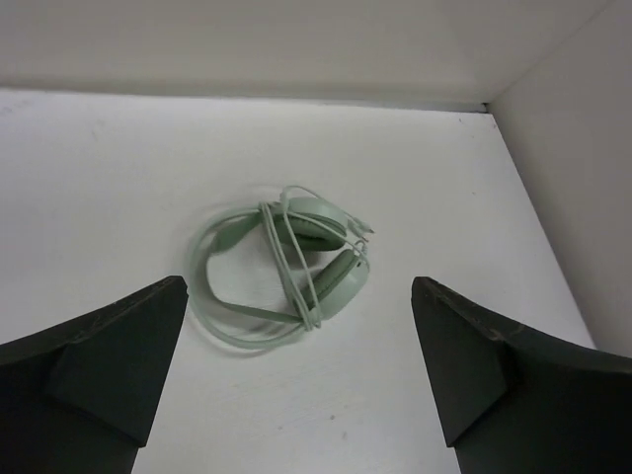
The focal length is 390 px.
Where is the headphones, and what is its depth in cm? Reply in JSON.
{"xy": [306, 222], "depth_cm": 48.9}
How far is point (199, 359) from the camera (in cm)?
46.2
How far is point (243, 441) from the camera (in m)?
0.449
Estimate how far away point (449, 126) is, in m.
0.803
